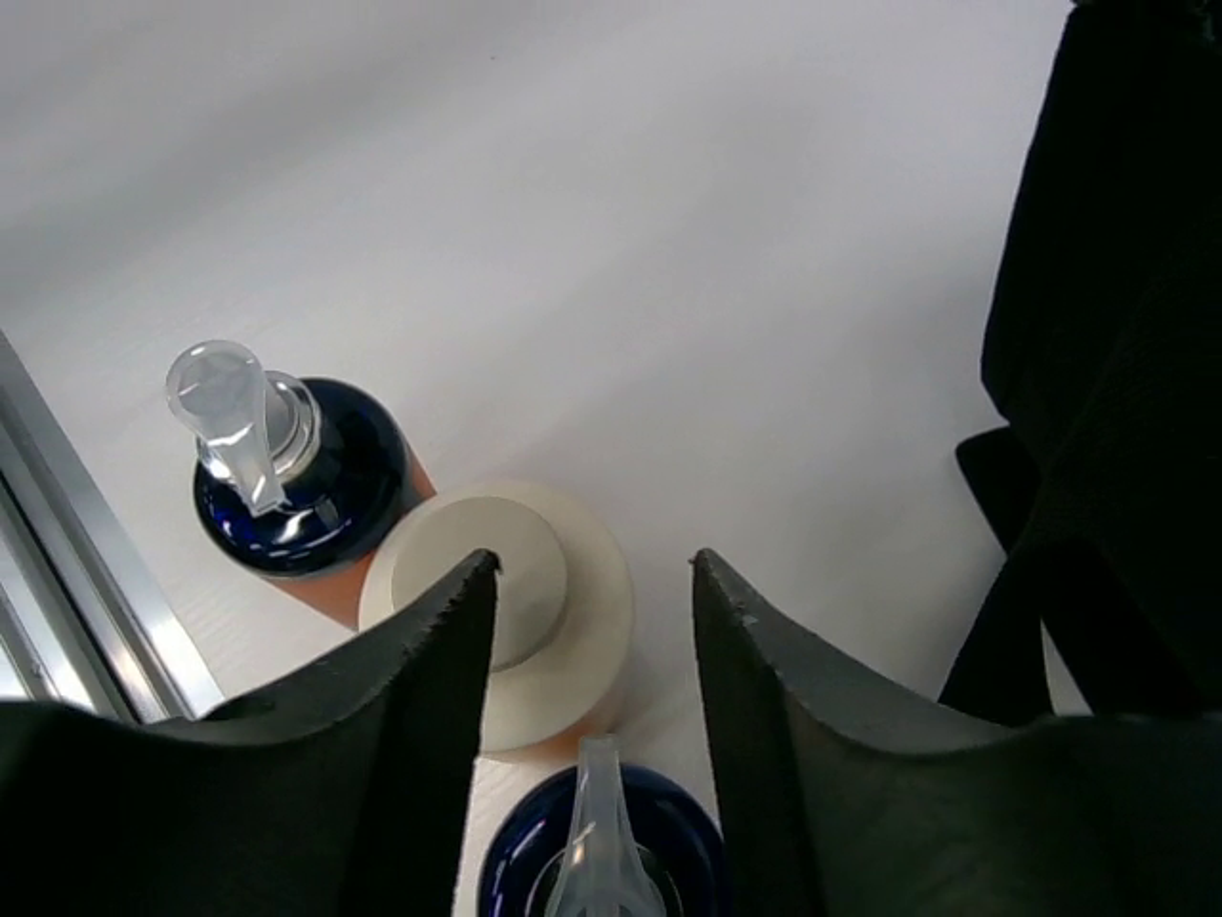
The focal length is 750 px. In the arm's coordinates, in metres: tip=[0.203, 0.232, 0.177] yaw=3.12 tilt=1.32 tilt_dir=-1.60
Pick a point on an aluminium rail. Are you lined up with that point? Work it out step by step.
Aluminium rail: at (77, 554)
Where the gripper would land if lowered straight down: (593, 605)
Offset right in the picture ≈ -0.225 m
Offset up in the picture ≈ 0.058 m
Picture right, in the arm's axes = (cos(yaw), sin(yaw)) = (cos(3.12), sin(3.12)) = (-1.000, 0.022)
Picture up, in the arm's axes = (-sin(yaw), cos(yaw)) = (-0.022, -1.000)
Move = offset right × picture right + offset up × picture up = -0.225 × (-1.000, 0.022) + 0.058 × (-0.022, -1.000) = (0.224, -0.063) m
Goal = tip + move = (0.203, 0.232) + (0.224, -0.063) = (0.427, 0.169) m
Length of the move = √(0.224² + (-0.063)²) = 0.233 m
Lined up (within 0.02 m)? 0.233 ≥ 0.02, so no
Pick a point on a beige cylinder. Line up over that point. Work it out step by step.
Beige cylinder: at (506, 612)
Where the gripper would land if lowered straight down: (593, 605)
Offset right in the picture ≈ -0.019 m
Offset up in the picture ≈ -0.005 m
Picture right, in the arm's axes = (cos(yaw), sin(yaw)) = (cos(3.12), sin(3.12)) = (-1.000, 0.022)
Picture up, in the arm's axes = (-sin(yaw), cos(yaw)) = (-0.022, -1.000)
Move = offset right × picture right + offset up × picture up = -0.019 × (-1.000, 0.022) + (-0.005) × (-0.022, -1.000) = (0.019, 0.005) m
Goal = tip + move = (0.203, 0.232) + (0.019, 0.005) = (0.222, 0.237) m
Length of the move = √(0.019² + 0.005²) = 0.01965 m
Lined up to begin with (within 0.02 m)? 0.01965 < 0.02, so yes
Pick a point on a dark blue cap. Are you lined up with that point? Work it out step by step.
Dark blue cap: at (296, 480)
Where the gripper would land if lowered straight down: (593, 605)
Offset right in the picture ≈ -0.070 m
Offset up in the picture ≈ 0.026 m
Picture right, in the arm's axes = (cos(yaw), sin(yaw)) = (cos(3.12), sin(3.12)) = (-1.000, 0.022)
Picture up, in the arm's axes = (-sin(yaw), cos(yaw)) = (-0.022, -1.000)
Move = offset right × picture right + offset up × picture up = -0.070 × (-1.000, 0.022) + 0.026 × (-0.022, -1.000) = (0.069, -0.028) m
Goal = tip + move = (0.203, 0.232) + (0.069, -0.028) = (0.272, 0.204) m
Length of the move = √(0.069² + (-0.028)²) = 0.074 m
Lined up (within 0.02 m)? 0.074 ≥ 0.02, so no
